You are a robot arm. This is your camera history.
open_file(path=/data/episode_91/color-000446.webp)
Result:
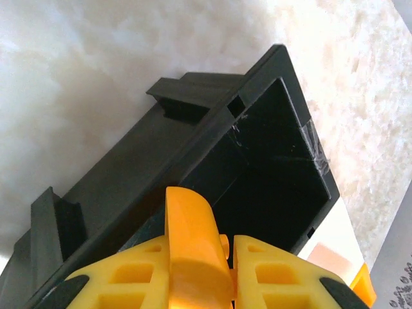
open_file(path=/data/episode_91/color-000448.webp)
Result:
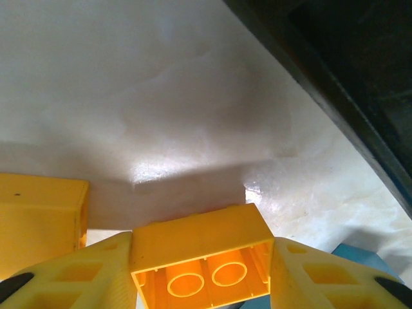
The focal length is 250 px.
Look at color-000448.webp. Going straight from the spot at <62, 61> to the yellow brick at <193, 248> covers 0.07 m.
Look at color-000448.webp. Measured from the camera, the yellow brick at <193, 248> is 0.08 m away.
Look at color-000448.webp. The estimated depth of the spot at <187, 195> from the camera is 0.10 m.
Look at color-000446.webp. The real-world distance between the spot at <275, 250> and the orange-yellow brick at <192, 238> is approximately 0.03 m.
